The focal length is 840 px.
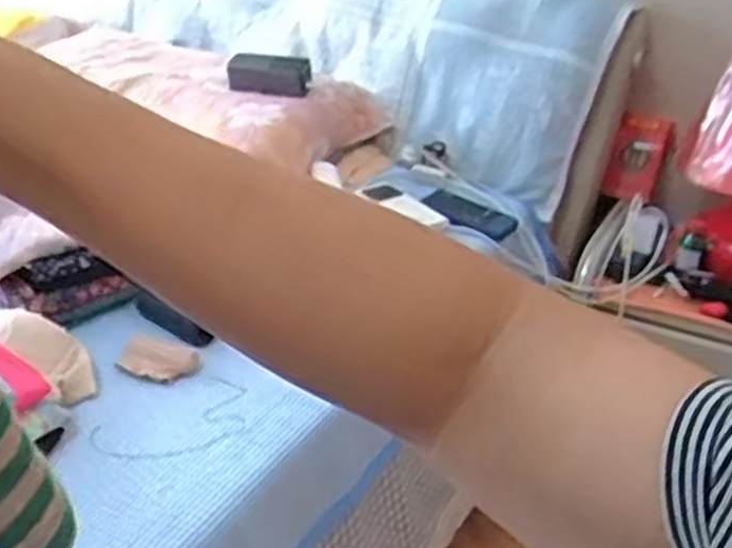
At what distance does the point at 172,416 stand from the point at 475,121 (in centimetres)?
75.9

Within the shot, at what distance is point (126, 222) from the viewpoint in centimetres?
32.6

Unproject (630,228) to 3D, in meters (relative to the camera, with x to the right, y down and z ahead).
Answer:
(0.415, -0.072, 1.321)

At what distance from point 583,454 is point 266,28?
1468 mm

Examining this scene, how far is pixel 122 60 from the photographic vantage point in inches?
57.10

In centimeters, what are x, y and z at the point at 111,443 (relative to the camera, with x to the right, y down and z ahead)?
(-24.5, 16.3, 81.3)

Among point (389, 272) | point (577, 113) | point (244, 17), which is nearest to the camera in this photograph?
point (389, 272)

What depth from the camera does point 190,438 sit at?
81.4 centimetres

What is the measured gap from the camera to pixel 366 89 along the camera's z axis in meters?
1.453

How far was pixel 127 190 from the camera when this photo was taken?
320 mm

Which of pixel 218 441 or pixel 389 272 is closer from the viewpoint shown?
pixel 389 272

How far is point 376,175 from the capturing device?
1403mm

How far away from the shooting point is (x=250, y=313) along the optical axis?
0.348 m

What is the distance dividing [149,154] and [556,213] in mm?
1153

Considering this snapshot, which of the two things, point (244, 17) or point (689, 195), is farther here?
point (244, 17)

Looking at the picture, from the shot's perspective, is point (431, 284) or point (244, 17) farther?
point (244, 17)

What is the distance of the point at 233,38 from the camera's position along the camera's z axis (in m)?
1.677

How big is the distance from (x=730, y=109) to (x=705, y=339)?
334 millimetres

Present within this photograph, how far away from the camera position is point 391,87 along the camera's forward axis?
4.686ft

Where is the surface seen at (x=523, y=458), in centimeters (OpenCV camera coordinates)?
(6.3, 7.4, 33.4)

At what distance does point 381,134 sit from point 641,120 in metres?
0.455

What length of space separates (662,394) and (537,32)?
108.6cm

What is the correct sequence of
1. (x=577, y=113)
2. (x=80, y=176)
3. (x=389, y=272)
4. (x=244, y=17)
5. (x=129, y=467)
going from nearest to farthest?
(x=80, y=176), (x=389, y=272), (x=129, y=467), (x=577, y=113), (x=244, y=17)
